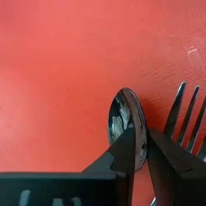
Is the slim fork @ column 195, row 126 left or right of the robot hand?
Right
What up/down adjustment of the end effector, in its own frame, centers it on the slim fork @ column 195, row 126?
Up 0.008 meters
